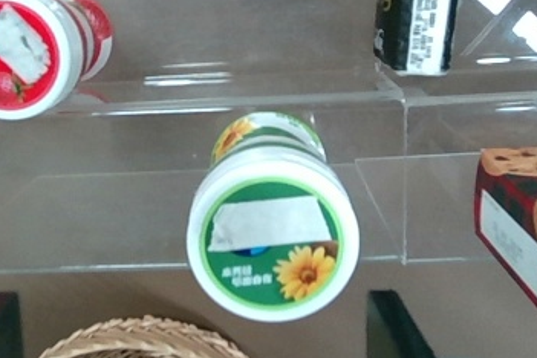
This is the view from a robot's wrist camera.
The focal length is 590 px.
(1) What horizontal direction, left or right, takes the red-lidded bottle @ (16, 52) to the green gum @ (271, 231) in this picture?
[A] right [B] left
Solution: [A] right
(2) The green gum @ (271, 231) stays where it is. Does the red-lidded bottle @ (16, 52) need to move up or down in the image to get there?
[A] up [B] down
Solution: [B] down
